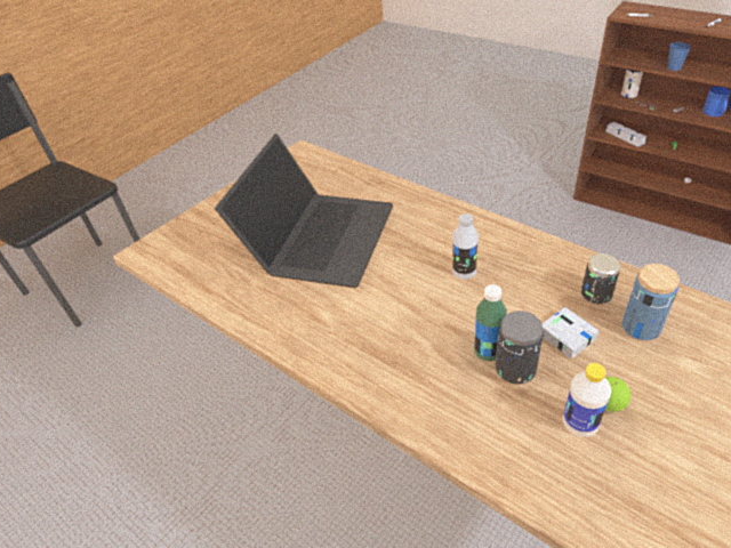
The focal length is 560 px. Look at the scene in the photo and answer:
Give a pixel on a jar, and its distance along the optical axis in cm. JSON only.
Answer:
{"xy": [519, 347], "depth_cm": 98.4}

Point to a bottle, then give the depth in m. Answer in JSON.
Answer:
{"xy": [465, 248], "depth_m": 1.220}

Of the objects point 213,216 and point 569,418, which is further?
point 213,216

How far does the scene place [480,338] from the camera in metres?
1.074

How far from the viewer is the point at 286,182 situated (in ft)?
4.788

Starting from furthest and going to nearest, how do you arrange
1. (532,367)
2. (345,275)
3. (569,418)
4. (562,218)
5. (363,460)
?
1. (562,218)
2. (363,460)
3. (345,275)
4. (532,367)
5. (569,418)

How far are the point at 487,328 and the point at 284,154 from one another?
73.9 centimetres

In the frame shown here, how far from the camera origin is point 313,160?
171.9 cm

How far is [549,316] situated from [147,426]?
1512mm

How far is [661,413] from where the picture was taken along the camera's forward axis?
3.217 feet

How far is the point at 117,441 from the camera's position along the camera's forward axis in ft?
6.616

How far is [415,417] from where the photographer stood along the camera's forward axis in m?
1.033

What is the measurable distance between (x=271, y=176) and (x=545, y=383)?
2.672 ft

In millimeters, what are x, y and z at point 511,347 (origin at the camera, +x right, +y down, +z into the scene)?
(260, 132, 991)

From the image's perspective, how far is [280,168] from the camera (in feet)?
4.761

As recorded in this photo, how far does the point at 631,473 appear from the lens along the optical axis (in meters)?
0.909

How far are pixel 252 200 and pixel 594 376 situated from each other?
85.2 cm

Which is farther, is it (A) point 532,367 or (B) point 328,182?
(B) point 328,182

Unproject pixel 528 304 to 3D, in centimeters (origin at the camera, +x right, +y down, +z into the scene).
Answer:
(35.5, 6.6, 120.7)
